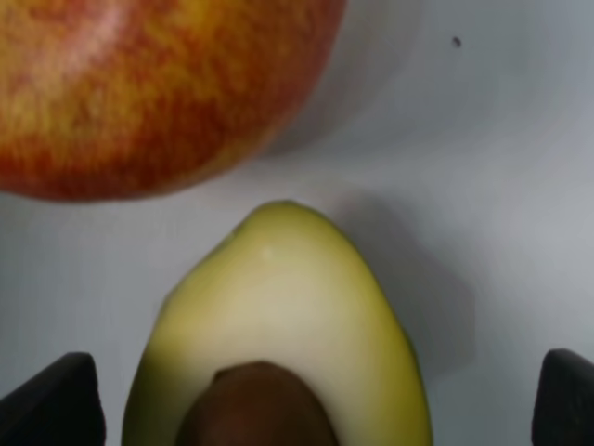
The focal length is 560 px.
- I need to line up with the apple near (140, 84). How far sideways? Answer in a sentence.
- Centering the tool tip on the apple near (140, 84) calls for a sideways translation of 24 millimetres to the left.
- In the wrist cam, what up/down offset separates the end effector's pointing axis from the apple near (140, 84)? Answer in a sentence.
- In tool coordinates, the vertical delta from the gripper's pointing axis to the apple near (140, 84) is 64 millimetres up.
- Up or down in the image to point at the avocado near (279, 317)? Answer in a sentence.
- To line up on the avocado near (279, 317), the camera view shows the gripper should go up.
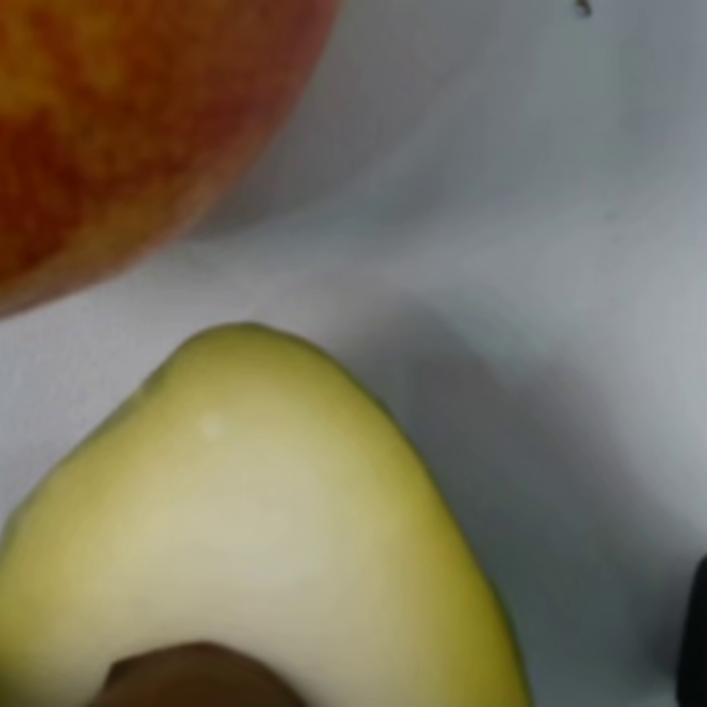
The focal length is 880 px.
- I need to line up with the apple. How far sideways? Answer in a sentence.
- Centering the tool tip on the apple calls for a sideways translation of 20 millimetres to the left.
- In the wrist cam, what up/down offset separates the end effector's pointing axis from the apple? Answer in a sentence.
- In tool coordinates, the vertical delta from the gripper's pointing axis to the apple is 67 millimetres up.
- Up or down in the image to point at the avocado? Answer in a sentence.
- To line up on the avocado, the camera view shows the gripper should go up.
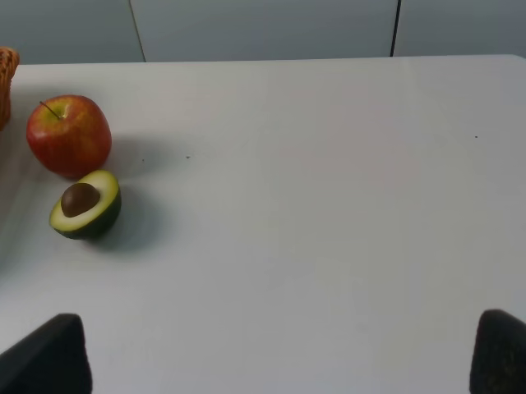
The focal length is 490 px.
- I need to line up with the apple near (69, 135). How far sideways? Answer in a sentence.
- Centering the tool tip on the apple near (69, 135) calls for a sideways translation of 192 millimetres to the left.
